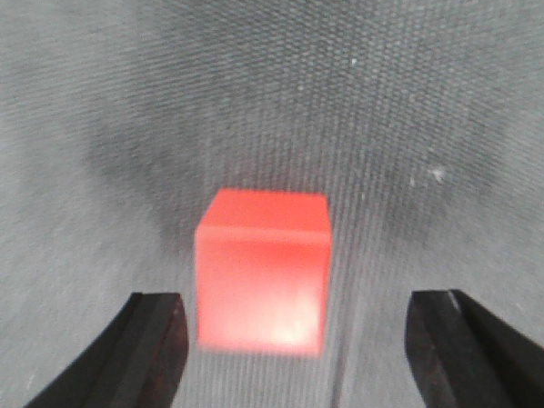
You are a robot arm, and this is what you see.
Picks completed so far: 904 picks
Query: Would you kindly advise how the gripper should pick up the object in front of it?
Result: Grip it gently by opposite sides.
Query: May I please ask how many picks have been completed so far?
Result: 904 picks
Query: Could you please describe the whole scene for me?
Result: A plain red block sits on a dark grey surface with a woven-looking texture and a few small pale specks. Two black gripper fingers reach in from the lower left and lower right. The view is slightly blurry, and no other distinct objects are visible.
Query: For alignment with the block located at (262, 273), how should the TCP move sideways and vertically in the tool frame?
Result: 0.007 m left and 0.017 m up.
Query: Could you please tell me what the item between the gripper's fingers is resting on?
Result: The red block is resting on a dark grey, textured surface that looks like fabric.
